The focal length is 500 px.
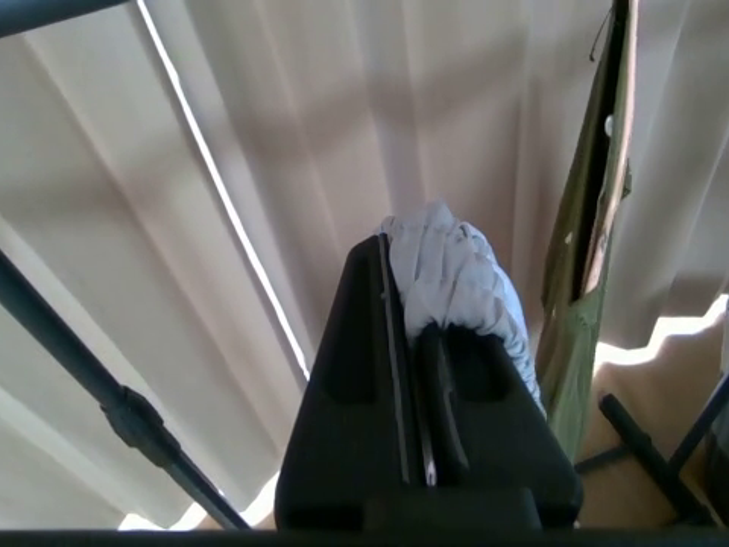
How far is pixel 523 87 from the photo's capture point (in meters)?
0.582

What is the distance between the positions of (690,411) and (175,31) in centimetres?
124.5

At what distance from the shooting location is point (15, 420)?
71.6cm

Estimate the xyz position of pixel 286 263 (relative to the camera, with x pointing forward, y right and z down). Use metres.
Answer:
(0.639, -0.101, -0.013)

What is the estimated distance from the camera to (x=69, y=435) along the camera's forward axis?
778 millimetres

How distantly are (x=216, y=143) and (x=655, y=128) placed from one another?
0.559 m

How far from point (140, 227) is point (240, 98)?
0.181 meters

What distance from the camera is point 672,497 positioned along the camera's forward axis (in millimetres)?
972

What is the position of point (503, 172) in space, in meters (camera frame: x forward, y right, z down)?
(0.674, 0.189, -0.138)

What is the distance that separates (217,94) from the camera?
0.450 m

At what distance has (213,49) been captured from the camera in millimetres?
420

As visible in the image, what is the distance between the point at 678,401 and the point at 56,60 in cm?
130.0

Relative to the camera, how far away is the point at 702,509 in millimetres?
953

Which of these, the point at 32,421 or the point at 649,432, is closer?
the point at 32,421

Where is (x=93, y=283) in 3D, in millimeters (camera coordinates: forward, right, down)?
(561, -311, 11)

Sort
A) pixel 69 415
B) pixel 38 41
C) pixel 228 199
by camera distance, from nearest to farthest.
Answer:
pixel 38 41, pixel 228 199, pixel 69 415

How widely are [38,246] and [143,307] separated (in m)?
0.144

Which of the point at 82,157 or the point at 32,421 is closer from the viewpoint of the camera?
the point at 82,157

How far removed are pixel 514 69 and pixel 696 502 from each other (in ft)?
3.026

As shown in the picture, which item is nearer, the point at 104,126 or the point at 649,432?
the point at 104,126

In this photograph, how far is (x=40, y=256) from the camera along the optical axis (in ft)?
1.669

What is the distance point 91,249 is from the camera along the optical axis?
533mm

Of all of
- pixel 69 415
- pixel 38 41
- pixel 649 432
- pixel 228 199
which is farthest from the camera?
pixel 649 432
